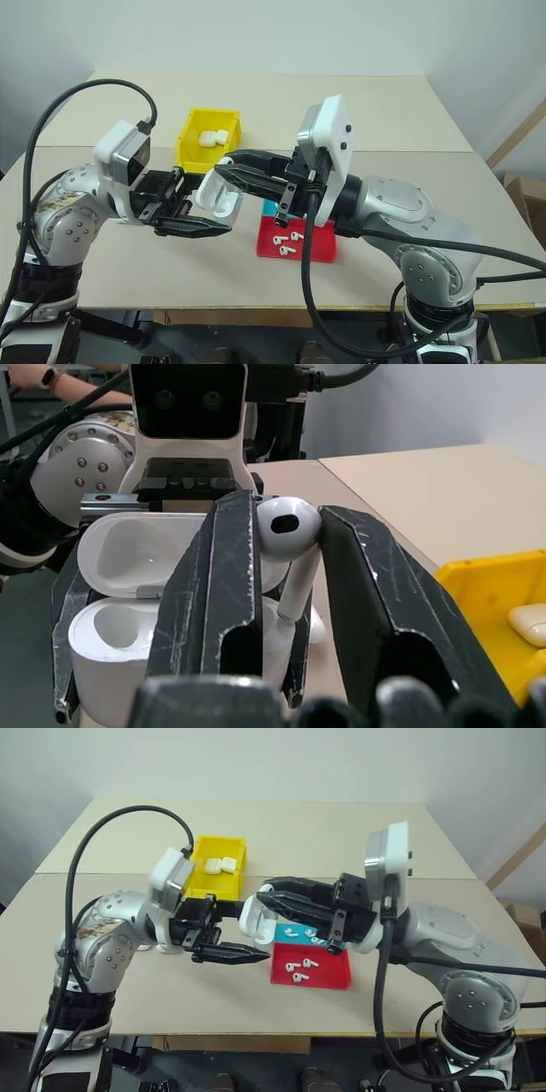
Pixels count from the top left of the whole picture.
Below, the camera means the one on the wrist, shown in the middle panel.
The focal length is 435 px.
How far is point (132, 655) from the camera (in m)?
0.103
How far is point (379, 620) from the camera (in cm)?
6.1
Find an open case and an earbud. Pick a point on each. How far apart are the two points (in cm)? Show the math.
Open case: pixel (135, 637), depth ≈ 11.6 cm
Earbud: pixel (288, 527), depth ≈ 9.6 cm
Offset across the image ≈ 5.1 cm
Depth offset = 11.6 - 9.6 = 2.0 cm
Straight-line distance = √(offset across the image² + depth offset²) = √(5.1² + 2.0²) = 5.5 cm
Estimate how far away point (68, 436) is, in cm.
23.7
